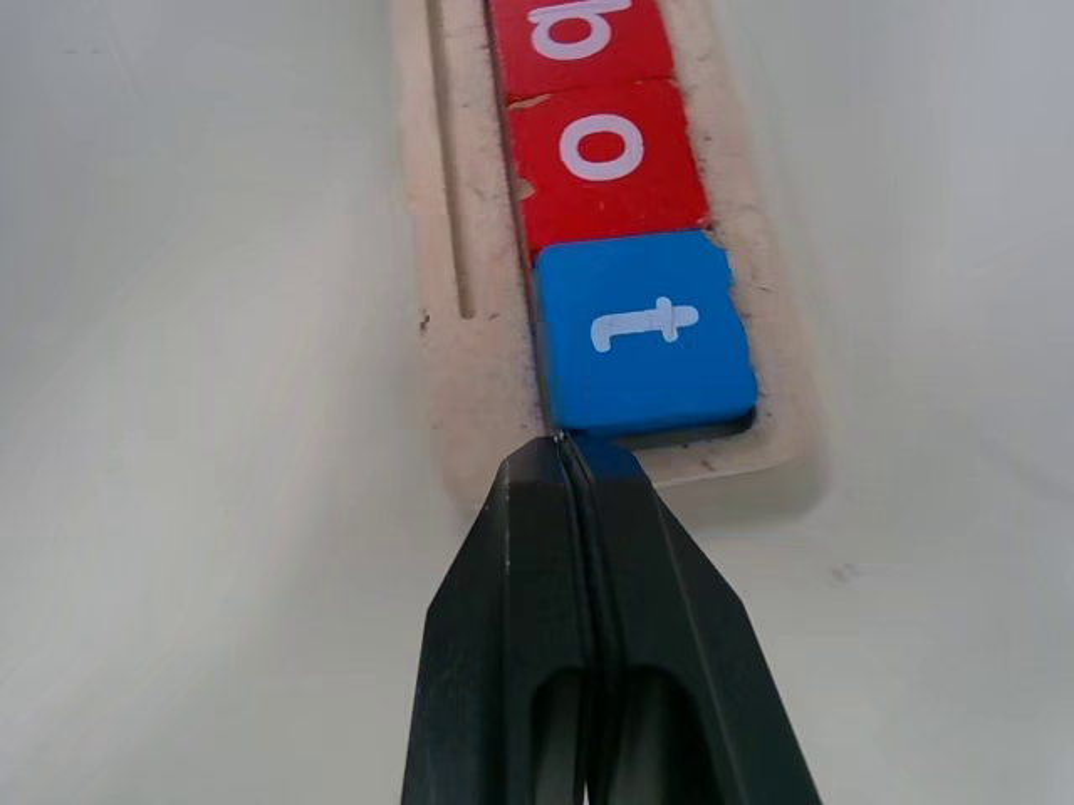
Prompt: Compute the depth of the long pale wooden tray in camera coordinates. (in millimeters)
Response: Roughly 106 mm.

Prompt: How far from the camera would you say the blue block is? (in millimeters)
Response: That's 100 mm.

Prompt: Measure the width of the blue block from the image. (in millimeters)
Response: The blue block: about 30 mm.

